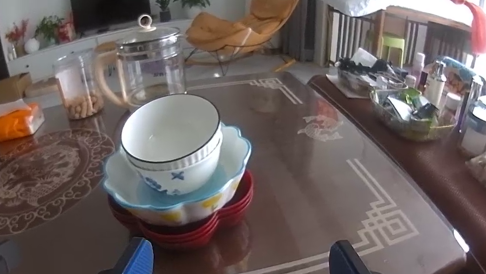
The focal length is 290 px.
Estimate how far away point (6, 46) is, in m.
2.221
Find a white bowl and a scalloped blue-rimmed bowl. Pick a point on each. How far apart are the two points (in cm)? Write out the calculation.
White bowl: pixel (172, 132), depth ≈ 33.0 cm
Scalloped blue-rimmed bowl: pixel (154, 207), depth ≈ 26.0 cm
Gap in the image plane ≈ 7.9 cm
Depth gap = 33.0 − 26.0 = 7.0 cm
Distance = √(gap in the image plane² + depth gap²) = √(7.9² + 7.0²) = 10.6 cm
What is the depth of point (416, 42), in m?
2.302
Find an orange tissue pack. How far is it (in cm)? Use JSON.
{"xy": [20, 119], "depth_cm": 56.2}
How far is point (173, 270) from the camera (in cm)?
30.1
